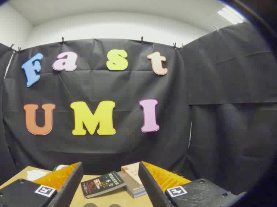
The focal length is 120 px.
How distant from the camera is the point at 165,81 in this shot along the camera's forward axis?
3.665ft

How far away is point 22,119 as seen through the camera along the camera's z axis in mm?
635

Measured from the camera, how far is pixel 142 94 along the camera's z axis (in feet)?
3.355

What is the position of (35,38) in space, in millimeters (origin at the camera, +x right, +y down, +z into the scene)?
(-1476, -1251, 968)

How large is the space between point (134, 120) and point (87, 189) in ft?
2.259

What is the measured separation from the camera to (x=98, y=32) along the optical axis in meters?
1.143

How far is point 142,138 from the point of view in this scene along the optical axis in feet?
3.067

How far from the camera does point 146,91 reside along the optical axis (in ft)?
3.425

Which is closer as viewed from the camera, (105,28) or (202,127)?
(202,127)

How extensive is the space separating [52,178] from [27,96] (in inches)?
43.37

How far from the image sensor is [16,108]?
60.8 centimetres

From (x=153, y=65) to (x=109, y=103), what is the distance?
0.637 metres

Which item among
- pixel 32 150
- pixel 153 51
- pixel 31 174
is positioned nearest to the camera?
pixel 31 174

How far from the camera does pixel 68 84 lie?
84.6 cm

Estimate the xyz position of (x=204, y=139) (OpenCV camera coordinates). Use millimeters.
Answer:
(615, 345, 889)

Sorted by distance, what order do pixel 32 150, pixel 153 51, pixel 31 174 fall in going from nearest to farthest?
1. pixel 31 174
2. pixel 32 150
3. pixel 153 51

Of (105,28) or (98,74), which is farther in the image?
(105,28)

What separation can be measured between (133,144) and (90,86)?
64.8 centimetres

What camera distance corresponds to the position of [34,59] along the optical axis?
747 millimetres

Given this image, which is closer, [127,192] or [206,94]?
[127,192]

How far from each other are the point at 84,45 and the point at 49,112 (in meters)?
0.830

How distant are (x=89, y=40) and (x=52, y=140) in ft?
3.890

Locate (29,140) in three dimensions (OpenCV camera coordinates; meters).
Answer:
(-0.925, 0.363, 0.623)
